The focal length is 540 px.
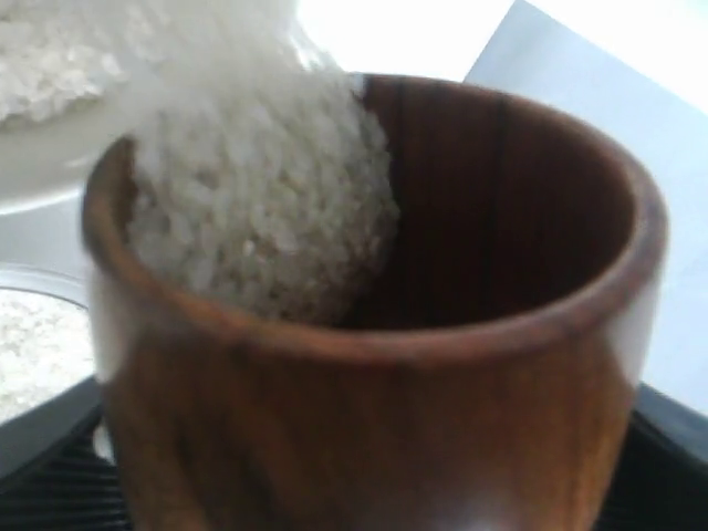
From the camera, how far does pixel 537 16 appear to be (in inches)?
16.99

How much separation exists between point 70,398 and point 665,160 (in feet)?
1.404

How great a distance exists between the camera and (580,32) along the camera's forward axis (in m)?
0.392

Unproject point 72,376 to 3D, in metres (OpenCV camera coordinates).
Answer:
(-0.125, 0.059, 0.245)

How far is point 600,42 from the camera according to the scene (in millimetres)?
386

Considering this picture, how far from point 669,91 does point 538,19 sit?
0.112 m

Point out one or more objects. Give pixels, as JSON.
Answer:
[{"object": "white bowl", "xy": [43, 165]}, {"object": "wooden cup", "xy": [376, 365]}]

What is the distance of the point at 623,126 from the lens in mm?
414

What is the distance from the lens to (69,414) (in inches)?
3.10

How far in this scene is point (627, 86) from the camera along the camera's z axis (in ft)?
1.336

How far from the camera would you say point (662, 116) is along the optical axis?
399 millimetres

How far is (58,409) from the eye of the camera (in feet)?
0.262

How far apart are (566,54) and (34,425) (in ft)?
1.451

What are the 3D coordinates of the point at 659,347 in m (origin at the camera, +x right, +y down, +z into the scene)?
(0.239, 0.080, 0.428)

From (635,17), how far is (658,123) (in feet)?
0.258
